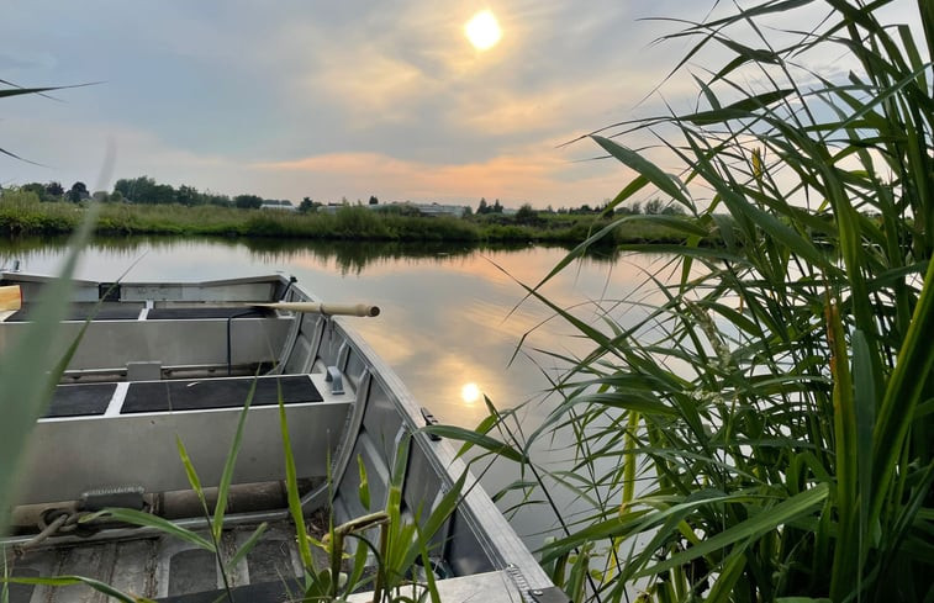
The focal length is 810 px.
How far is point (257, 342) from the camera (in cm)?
351.0
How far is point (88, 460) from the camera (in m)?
2.206
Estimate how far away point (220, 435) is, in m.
2.284
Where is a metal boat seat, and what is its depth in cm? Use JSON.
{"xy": [217, 392], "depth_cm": 246.5}
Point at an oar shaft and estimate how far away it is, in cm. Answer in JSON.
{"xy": [325, 308], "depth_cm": 308.9}
